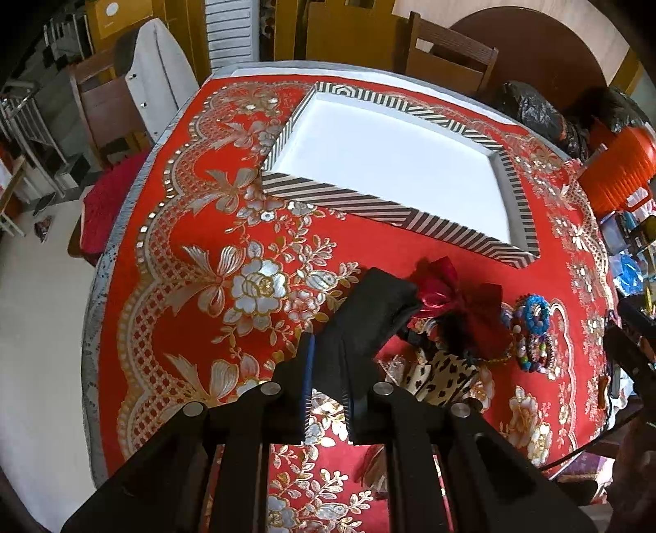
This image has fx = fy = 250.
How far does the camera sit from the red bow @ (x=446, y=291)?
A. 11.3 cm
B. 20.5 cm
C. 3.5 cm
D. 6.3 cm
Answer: B
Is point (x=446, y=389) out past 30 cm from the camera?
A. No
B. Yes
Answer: A
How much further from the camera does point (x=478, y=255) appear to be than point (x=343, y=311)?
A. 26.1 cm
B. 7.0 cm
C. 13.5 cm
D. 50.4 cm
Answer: B
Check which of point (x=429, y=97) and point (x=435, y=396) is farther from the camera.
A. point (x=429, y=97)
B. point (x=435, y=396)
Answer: A
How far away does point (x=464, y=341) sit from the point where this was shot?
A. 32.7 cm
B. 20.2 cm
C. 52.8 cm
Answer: B
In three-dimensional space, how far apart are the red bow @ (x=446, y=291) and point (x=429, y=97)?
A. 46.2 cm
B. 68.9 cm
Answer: A
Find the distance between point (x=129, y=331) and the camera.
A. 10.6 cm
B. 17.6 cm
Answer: B
